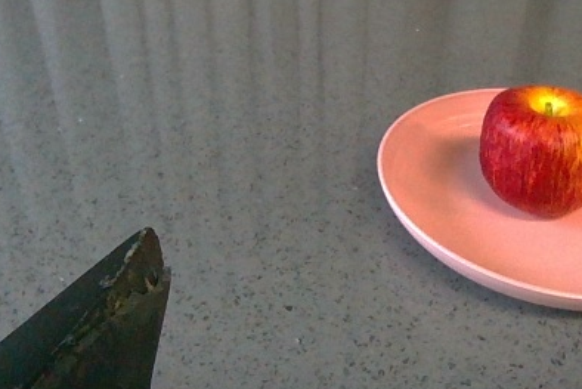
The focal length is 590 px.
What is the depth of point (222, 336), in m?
0.266
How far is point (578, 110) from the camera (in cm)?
31.6
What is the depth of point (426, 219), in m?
0.329
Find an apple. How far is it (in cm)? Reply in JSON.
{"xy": [545, 133], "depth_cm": 30.3}
